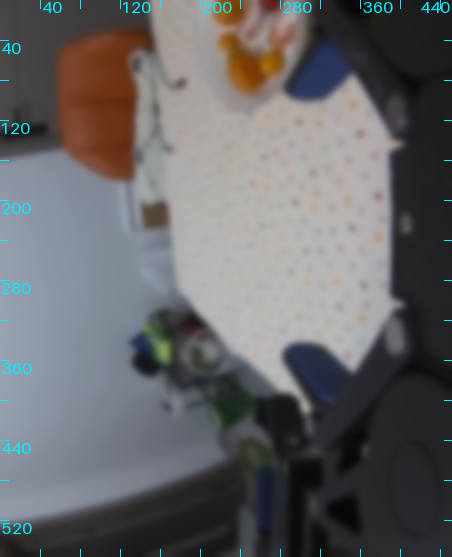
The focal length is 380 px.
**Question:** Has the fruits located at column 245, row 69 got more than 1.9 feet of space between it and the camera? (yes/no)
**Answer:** no

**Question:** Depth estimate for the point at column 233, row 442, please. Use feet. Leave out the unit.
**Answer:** 9.4

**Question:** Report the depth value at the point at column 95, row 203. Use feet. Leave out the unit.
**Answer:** 6.1

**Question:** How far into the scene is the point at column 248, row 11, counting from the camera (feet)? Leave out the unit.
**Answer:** 1.1

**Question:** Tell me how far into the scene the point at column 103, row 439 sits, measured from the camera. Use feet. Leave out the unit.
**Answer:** 7.8

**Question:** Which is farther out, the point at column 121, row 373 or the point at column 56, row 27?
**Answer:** point at column 121, row 373

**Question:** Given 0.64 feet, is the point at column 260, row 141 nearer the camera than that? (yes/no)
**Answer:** no

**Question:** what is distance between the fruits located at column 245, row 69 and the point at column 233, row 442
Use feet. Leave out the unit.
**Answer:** 9.6

